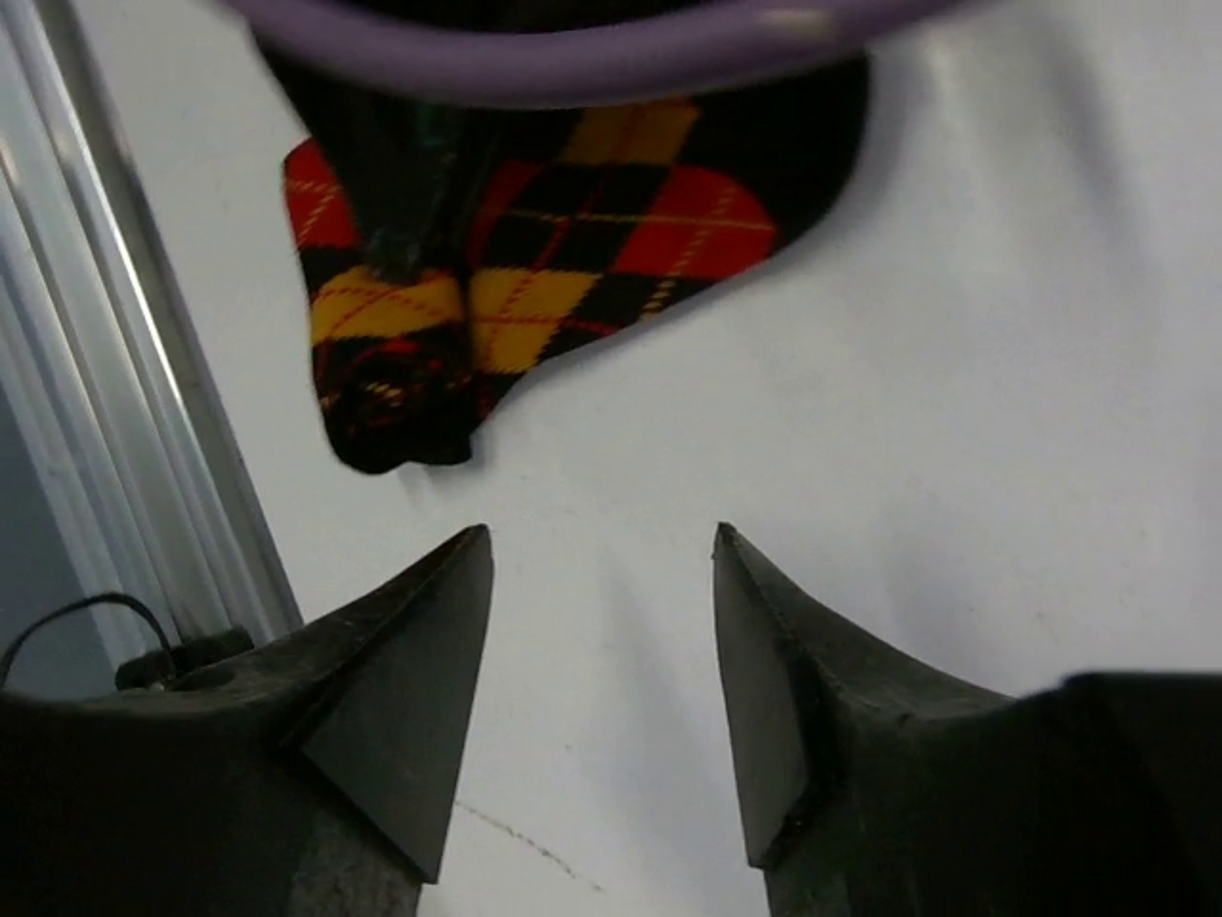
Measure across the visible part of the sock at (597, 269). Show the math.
Physical size ≈ 14.1 cm
Endpoints: (311, 313), (793, 240)
Apparent size = √((793 - 311)² + (313 - 240)²) = 487 px
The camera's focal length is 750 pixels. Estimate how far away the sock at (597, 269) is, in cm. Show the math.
Distance from the camera = focal length × physical size / apparent size = 750 × 14.1 / 487 = 21.7 cm
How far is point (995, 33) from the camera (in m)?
0.189
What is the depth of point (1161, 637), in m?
0.199
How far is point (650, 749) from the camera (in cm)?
25.2
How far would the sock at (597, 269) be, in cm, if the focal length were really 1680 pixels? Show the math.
Distance from the camera = focal length × physical size / apparent size = 1680 × 14.1 / 487 = 48.6 cm
